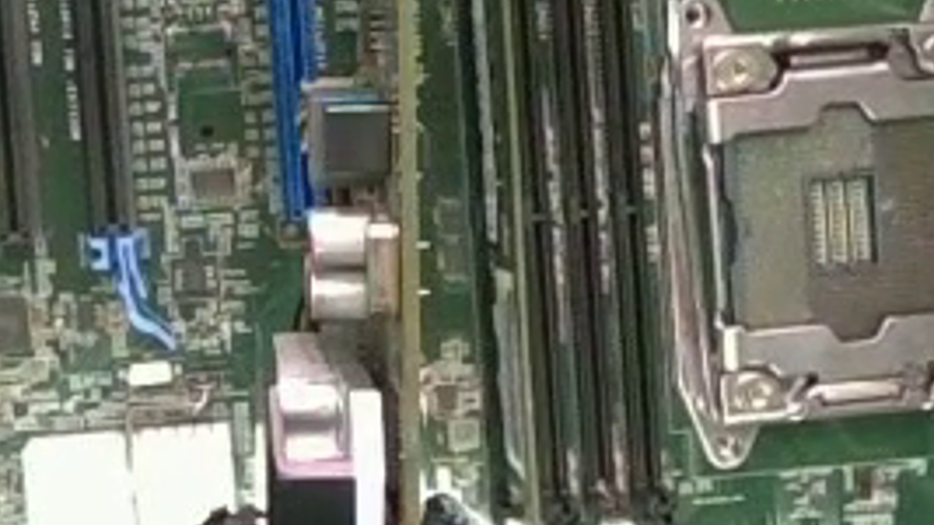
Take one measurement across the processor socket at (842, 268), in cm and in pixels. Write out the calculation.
Real size ≈ 8.3 cm
Endpoints: (822, 29), (855, 413)
Size in pixels = sqrt((855 - 822)^2 + (413 - 29)^2) = 385 px
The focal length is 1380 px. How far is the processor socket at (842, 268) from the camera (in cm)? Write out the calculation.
Depth = focal length * real size / size in pixels = 1380 * 8.3 / 385 = 29.8 cm
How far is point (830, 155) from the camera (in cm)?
29.5
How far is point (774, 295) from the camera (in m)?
0.30
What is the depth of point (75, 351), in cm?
29.5
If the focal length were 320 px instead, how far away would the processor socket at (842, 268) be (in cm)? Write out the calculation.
Depth = focal length * real size / size in pixels = 320 * 8.3 / 385 = 6.9 cm
